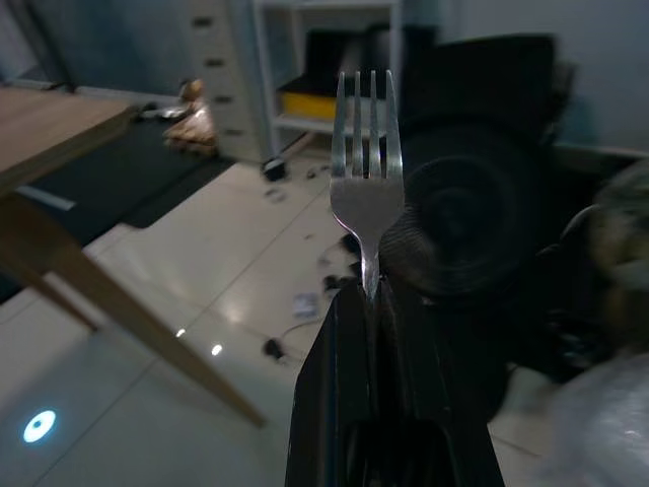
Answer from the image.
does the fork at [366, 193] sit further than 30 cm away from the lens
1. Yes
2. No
2.
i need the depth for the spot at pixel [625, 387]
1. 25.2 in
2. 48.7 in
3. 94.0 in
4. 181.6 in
1.
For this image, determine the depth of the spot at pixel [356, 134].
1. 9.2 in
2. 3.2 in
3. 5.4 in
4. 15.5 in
3.
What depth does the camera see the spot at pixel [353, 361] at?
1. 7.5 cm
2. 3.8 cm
1.
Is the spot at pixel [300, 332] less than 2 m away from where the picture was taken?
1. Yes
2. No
1.
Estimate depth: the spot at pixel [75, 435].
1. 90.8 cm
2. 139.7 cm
1.
